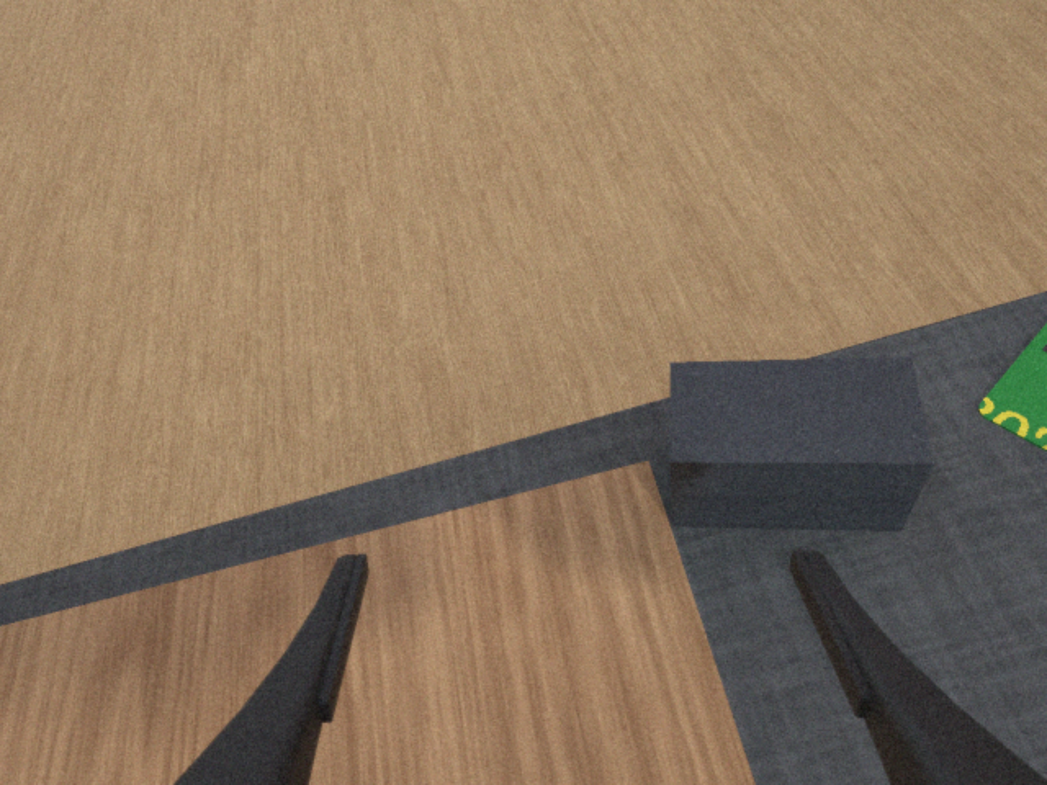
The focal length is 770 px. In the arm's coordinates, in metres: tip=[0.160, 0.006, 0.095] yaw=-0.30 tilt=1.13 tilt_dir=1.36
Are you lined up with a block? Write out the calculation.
Block: pixel (797, 444)
Where the gripper would land if lowered vertically: (607, 650)
Offset right in the image: about 0.048 m
Offset up in the image: about 0.032 m
Image right, in the arm's axes = (cos(yaw), sin(yaw)) = (cos(-0.30), sin(-0.30)) = (0.955, -0.296)
Image up, in the arm's axes = (-sin(yaw), cos(yaw)) = (0.296, 0.955)
Move = offset right * image right + offset up * image up = 0.048 * (0.955, -0.296) + 0.032 * (0.296, 0.955) = (0.055, 0.016) m
New position = tip + move = (0.160, 0.006) + (0.055, 0.016) = (0.215, 0.022) m
Length of the move = sqrt(0.055^2 + 0.016^2) = 0.057 m
Lined up (within 0.02 m)? 0.057 >= 0.02, so no
